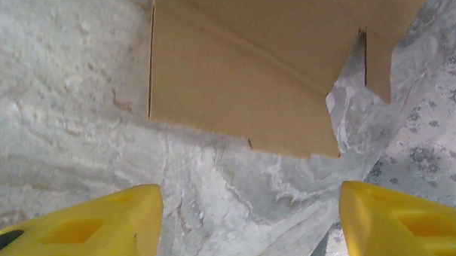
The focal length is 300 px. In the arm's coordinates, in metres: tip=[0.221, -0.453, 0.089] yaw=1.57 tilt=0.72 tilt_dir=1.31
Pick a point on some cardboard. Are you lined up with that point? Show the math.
Cardboard: pixel (253, 37)
Going straight down, the gripper lands at: (153, 97)
Offset right in the picture ~ 0.057 m
Offset up in the picture ~ 0.014 m
Picture right, in the arm's axes = (cos(yaw), sin(yaw)) = (cos(1.57), sin(1.57)) = (0.001, 1.000)
Picture up, in the arm's axes = (-sin(yaw), cos(yaw)) = (-1.000, 0.001)
Move = offset right * picture right + offset up * picture up = 0.057 * (0.001, 1.000) + 0.014 * (-1.000, 0.001) = (-0.014, 0.057) m
Goal = tip + move = (0.221, -0.453) + (-0.014, 0.057) = (0.207, -0.396) m
Length of the move = sqrt((-0.014)**2 + 0.057**2) = 0.059 m
Lined up (within 0.02 m)? 0.059 >= 0.02, so no
